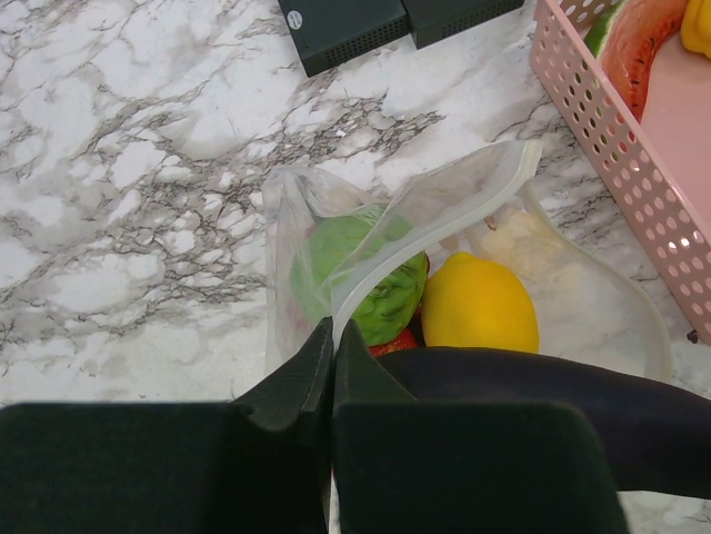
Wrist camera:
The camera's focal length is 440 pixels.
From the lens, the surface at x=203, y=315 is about 14.9 inches away.
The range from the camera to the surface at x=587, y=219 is 13.5 inches.
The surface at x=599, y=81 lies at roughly 10.9 inches from the camera.
